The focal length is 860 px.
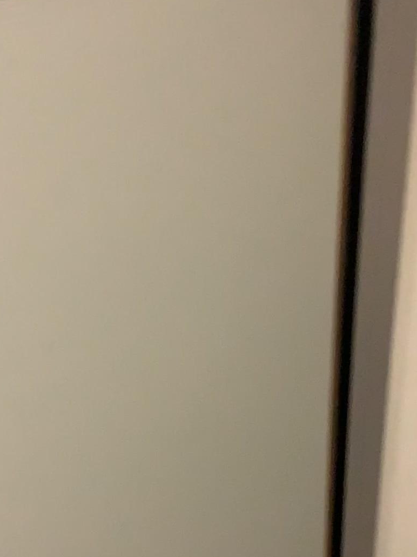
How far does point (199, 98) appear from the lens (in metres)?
0.75

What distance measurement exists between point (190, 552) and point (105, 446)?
224 mm

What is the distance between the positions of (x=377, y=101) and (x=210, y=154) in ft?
1.03

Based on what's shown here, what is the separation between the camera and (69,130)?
646 millimetres

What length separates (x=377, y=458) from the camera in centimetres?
126

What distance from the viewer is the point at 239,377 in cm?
90

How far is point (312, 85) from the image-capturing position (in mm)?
890

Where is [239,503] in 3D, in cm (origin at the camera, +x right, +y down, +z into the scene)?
(3, 25, 96)

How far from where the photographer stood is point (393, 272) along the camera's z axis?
1.15m

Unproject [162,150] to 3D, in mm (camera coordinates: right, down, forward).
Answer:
(-38, -104, 721)

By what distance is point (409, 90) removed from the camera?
104 cm

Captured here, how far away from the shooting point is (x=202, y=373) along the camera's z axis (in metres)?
0.85

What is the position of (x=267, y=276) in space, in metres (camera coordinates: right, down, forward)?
(0.06, 0.00, 0.90)

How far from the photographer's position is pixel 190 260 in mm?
804
